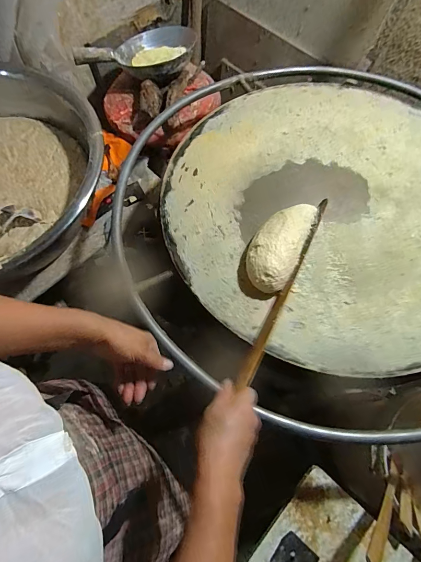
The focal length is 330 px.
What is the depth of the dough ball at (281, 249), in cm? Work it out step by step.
Edge pixels: (303, 203), (264, 294)
Real span ≈ 16.4 cm
Span in the image = √((303 − 264)² + (294 − 203)²) = 99 px
Distance from the camera = focal length × real span ÷ span in the image = 330 × 16.4 ÷ 99 = 54.7 cm
